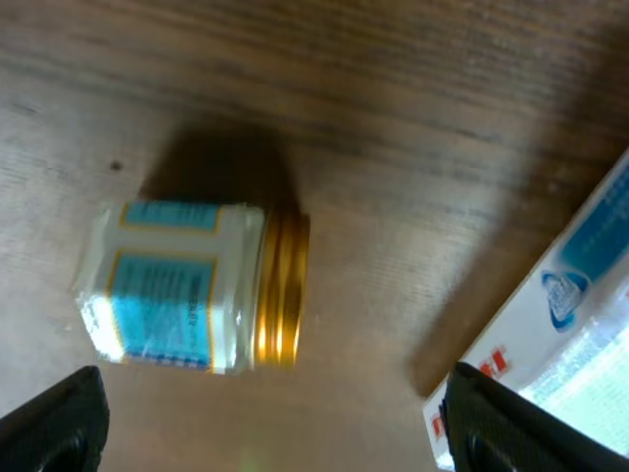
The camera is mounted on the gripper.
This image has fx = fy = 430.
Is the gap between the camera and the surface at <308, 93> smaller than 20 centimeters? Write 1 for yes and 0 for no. 1
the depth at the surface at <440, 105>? approximately 10.3 centimeters
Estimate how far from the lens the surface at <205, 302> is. approximately 8.7 centimeters
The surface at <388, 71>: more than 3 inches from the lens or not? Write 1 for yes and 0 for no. 1
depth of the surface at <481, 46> approximately 9.6 centimeters
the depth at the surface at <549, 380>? approximately 11.9 centimeters
